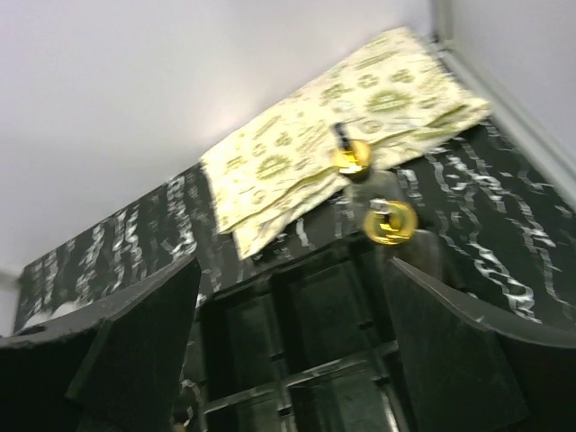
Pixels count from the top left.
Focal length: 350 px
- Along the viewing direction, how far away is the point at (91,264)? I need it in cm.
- 80.5 centimetres
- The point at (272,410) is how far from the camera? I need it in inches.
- 19.4 inches
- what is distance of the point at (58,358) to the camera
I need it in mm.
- 63 millimetres
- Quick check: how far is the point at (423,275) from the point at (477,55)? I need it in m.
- 0.654 metres
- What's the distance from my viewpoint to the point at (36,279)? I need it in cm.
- 87.3 centimetres
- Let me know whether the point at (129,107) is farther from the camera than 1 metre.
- nope
